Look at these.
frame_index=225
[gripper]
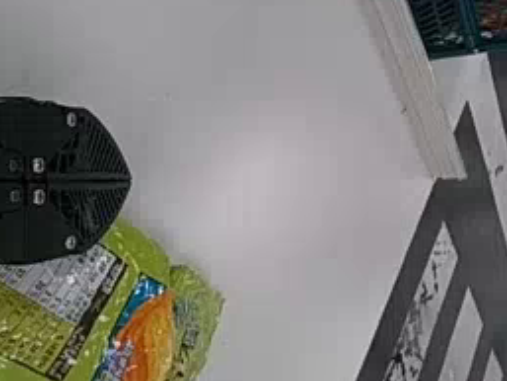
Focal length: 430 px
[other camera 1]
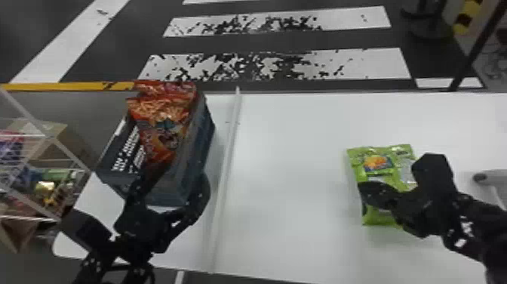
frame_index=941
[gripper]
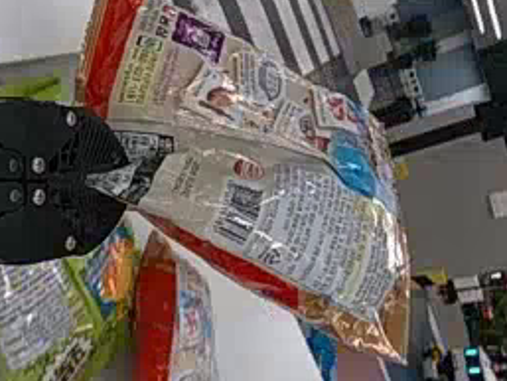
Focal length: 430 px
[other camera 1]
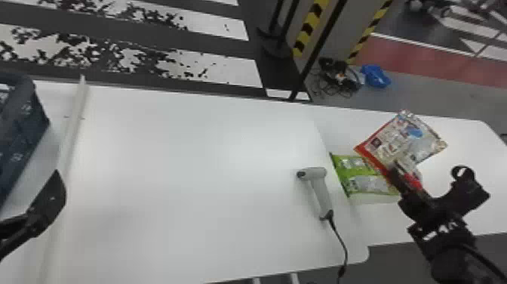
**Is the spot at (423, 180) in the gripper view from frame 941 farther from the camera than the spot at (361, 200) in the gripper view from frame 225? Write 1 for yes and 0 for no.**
1

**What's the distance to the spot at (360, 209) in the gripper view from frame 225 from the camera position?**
about 466 millimetres

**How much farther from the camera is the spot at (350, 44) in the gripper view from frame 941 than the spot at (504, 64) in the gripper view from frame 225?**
2939 millimetres

